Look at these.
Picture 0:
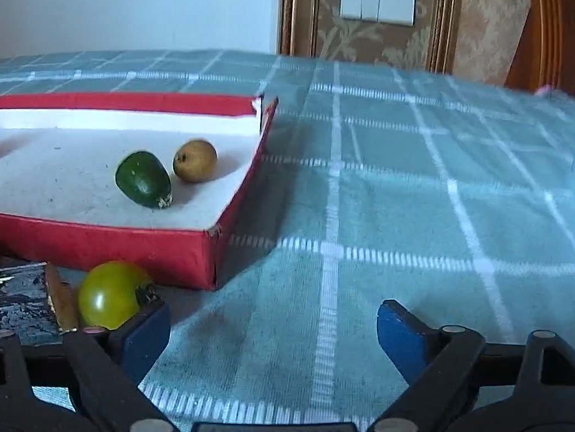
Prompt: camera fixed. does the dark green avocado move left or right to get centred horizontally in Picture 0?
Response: right

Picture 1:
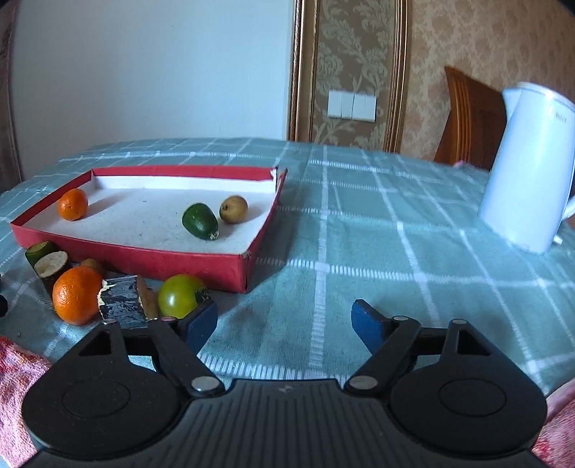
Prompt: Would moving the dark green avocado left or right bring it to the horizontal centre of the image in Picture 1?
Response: right

